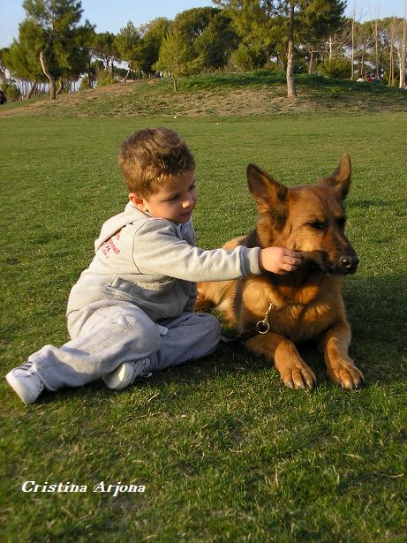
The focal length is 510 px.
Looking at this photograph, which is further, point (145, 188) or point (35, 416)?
point (145, 188)

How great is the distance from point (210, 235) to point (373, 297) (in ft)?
10.2

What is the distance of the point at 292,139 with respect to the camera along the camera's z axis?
72.7 ft

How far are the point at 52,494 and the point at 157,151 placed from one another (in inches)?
89.2

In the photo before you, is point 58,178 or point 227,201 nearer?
point 227,201

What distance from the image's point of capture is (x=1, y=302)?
4.96m

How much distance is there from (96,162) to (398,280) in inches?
526

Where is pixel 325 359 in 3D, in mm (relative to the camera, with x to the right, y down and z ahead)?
(821, 595, 3465)

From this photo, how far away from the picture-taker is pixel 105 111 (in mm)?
39562

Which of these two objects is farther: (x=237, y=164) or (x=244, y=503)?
(x=237, y=164)

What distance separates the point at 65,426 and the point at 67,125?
32629 mm

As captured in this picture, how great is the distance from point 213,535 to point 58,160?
57.0ft

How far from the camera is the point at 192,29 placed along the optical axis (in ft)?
240

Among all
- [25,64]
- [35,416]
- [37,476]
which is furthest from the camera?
[25,64]

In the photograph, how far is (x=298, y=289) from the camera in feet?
11.9

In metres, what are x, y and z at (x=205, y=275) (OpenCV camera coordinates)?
(0.01, 0.02, 3.30)

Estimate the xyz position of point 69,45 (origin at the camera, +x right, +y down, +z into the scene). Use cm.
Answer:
(-1490, -2509, 5709)

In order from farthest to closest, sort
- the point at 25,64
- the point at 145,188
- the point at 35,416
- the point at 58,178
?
the point at 25,64 > the point at 58,178 > the point at 145,188 > the point at 35,416

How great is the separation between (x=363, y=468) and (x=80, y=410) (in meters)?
1.54

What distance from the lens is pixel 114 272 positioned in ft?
12.2

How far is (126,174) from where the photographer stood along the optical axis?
12.2 ft

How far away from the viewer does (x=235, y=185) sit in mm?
11625

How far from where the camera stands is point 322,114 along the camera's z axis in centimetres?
3416
